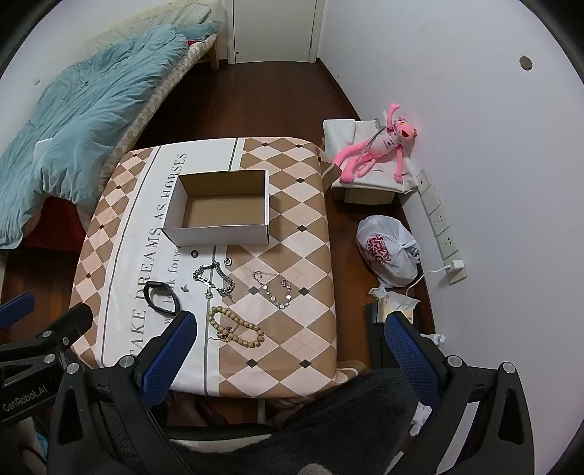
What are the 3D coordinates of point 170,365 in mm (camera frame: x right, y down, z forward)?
(-52, 50, 78)

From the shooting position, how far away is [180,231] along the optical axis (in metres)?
0.344

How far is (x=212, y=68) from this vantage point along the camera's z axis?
170.4 cm

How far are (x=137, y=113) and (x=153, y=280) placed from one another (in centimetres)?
69.2

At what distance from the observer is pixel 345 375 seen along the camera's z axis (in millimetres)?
350

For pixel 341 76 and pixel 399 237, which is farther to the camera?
pixel 341 76

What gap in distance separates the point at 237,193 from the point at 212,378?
354mm

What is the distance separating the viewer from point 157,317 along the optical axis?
0.335 m

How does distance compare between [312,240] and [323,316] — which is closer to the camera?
[323,316]

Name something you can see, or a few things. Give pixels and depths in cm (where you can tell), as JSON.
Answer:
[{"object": "silver chain", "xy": [215, 278]}, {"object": "tiny charm", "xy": [184, 288], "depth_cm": 36.0}, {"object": "teal duvet", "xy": [80, 120]}, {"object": "thin stone bracelet", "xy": [275, 289]}, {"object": "white plastic bag", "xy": [389, 251], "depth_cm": 71.4}, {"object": "power strip", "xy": [442, 226], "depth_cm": 67.0}]

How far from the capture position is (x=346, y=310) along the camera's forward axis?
31.79 inches

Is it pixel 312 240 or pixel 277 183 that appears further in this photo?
pixel 277 183

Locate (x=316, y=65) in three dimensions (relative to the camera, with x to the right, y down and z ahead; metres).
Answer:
(0.286, -2.018, 1.855)

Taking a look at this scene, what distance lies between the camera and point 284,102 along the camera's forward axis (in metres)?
1.398

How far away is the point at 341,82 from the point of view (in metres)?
1.411

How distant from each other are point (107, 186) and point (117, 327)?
1.269 ft

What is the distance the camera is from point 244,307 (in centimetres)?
35.8

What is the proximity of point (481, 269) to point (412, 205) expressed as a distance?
0.432 metres
